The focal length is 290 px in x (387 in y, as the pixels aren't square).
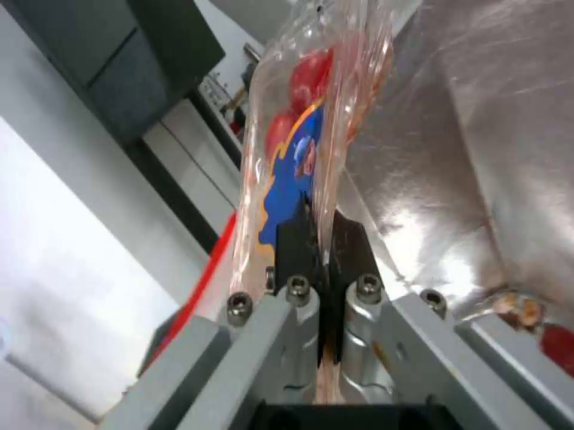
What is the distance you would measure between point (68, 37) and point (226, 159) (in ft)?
2.438

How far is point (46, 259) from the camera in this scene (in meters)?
0.754

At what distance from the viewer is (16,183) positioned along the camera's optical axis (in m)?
0.671

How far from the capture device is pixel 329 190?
0.117 m

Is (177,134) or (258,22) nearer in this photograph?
(177,134)

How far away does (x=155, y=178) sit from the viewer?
0.791 m

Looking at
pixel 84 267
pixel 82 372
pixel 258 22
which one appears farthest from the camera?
pixel 258 22

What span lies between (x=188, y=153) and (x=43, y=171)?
0.475 meters

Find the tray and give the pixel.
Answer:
(418, 149)

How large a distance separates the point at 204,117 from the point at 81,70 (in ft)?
2.097

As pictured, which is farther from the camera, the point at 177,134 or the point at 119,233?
the point at 177,134

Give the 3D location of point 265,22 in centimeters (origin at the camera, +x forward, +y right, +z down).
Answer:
(148.4, -11.4, -74.2)

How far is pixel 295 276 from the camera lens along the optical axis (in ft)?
0.315

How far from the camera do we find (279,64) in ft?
0.473

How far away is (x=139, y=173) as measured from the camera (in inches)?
34.02

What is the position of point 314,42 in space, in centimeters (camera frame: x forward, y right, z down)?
(13.4, 1.2, -6.0)

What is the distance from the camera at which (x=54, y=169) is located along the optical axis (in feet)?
2.170

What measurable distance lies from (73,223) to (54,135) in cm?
16.2
